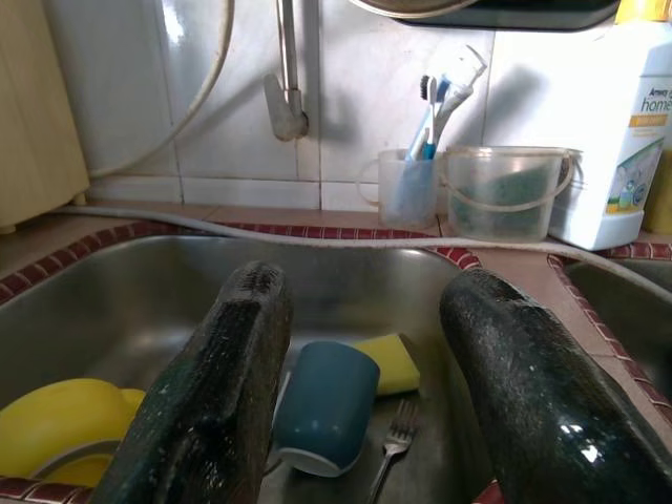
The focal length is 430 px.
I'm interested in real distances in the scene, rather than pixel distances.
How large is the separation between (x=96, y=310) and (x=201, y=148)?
0.756 feet

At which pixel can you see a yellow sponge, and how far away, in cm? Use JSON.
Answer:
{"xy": [387, 361], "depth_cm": 45.6}

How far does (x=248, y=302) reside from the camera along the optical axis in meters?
0.08

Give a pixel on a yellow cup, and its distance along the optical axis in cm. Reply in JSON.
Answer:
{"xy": [59, 425], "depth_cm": 29.9}

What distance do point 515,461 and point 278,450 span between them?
12.87 inches

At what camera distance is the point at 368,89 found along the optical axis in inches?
19.14

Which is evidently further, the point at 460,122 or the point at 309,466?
the point at 460,122

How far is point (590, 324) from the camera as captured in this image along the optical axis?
305mm

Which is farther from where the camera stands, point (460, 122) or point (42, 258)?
point (460, 122)

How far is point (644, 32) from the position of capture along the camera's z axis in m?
0.36

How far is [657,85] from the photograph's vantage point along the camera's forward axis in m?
0.36

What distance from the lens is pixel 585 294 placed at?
430 mm

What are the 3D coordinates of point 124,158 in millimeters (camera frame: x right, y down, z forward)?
(-284, -126, 555)

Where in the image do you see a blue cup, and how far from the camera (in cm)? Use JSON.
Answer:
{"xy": [322, 408], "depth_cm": 34.8}

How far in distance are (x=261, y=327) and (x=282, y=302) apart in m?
0.02

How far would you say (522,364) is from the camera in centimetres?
6.7

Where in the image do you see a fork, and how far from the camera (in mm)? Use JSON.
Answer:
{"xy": [394, 446], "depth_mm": 386}

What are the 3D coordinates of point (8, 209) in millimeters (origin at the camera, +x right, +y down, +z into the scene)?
(-333, -44, 422)

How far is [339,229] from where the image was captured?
483mm

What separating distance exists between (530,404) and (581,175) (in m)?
0.42

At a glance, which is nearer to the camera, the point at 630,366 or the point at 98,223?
the point at 630,366
